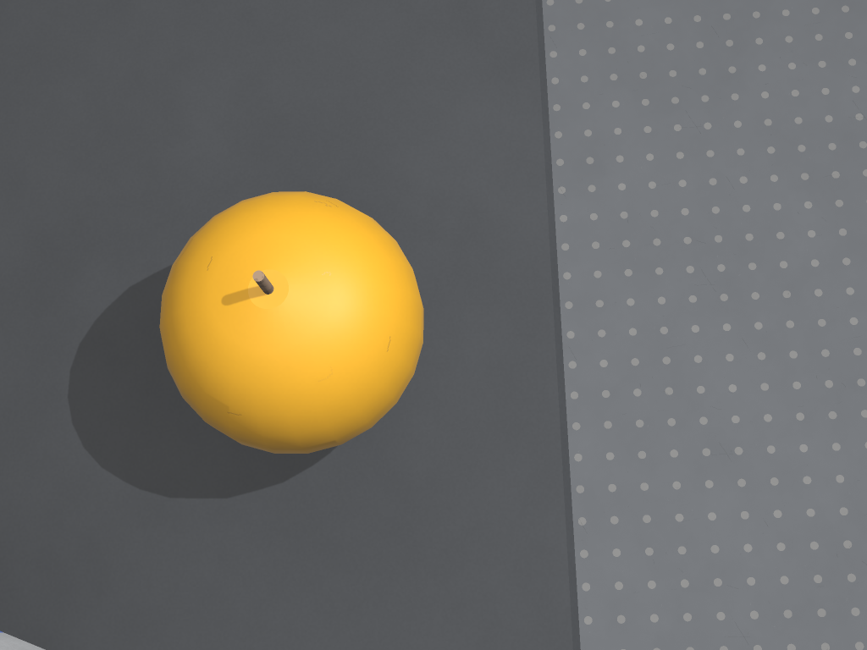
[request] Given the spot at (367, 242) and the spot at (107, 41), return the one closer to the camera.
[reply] the spot at (367, 242)
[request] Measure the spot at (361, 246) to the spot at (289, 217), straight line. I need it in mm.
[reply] 18 millimeters
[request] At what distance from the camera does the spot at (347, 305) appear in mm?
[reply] 272 millimeters
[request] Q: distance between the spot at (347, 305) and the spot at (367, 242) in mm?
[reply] 18 millimeters
